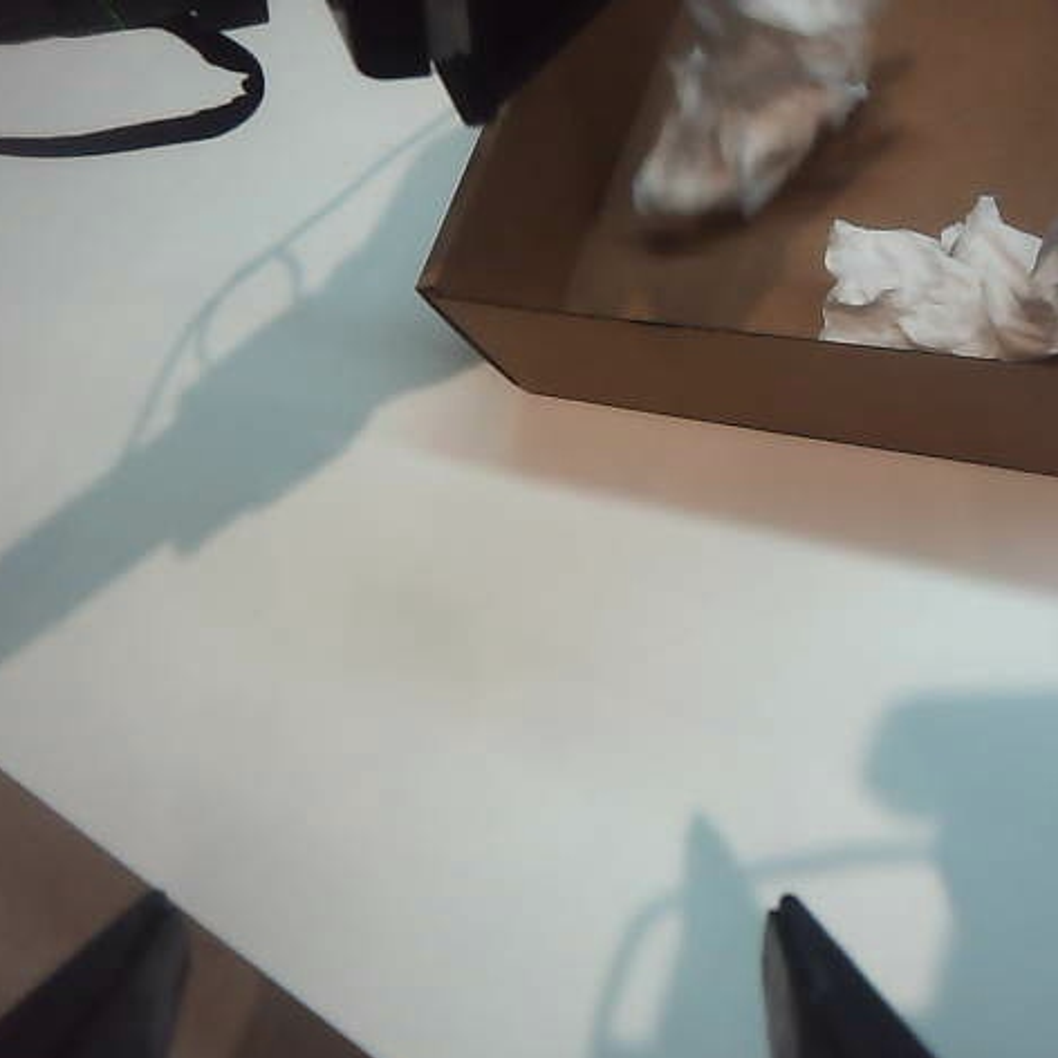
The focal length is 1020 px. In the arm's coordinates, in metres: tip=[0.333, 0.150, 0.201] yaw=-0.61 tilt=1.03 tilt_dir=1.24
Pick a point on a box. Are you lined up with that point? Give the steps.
Box: pixel (783, 379)
Where the gripper would land if lowered straight down: (847, 974)
Gap right in the image ≈ 0.005 m (measured parallel to the ground, though from here the point appears left of the landing spot)
Gap up in the image ≈ 0.139 m
Image right, in the arm's axes = (cos(yaw), sin(yaw)) = (cos(-0.61), sin(-0.61)) = (0.820, -0.573)
Image up, in the arm's axes = (-sin(yaw), cos(yaw)) = (0.573, 0.820)
Move = gap right × image right + gap up × image up = 0.005 × (0.820, -0.573) + 0.139 × (0.573, 0.820) = (0.084, 0.111) m
Target = tip + move = (0.333, 0.150) + (0.084, 0.111) = (0.417, 0.261) m
Distance to move = √(0.084² + 0.111²) = 0.139 m
Lined up (within 0.02 m)? 0.139 ≥ 0.02, so no
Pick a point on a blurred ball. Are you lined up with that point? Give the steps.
Blurred ball: pixel (749, 93)
Where the gripper would land if lowered straight down: (847, 974)
Gap right in the image ≈ 0.001 m
Gap up in the image ≈ 0.242 m
Image right, in the arm's axes = (cos(yaw), sin(yaw)) = (cos(-0.61), sin(-0.61)) = (0.820, -0.573)
Image up, in the arm's axes = (-sin(yaw), cos(yaw)) = (0.573, 0.820)
Move = gap right × image right + gap up × image up = 0.001 × (0.820, -0.573) + 0.242 × (0.573, 0.820) = (0.139, 0.198) m
Target = tip + move = (0.333, 0.150) + (0.139, 0.198) = (0.472, 0.348) m
Distance to move = √(0.139² + 0.198²) = 0.242 m
Lined up (within 0.02 m)? 0.242 ≥ 0.02, so no
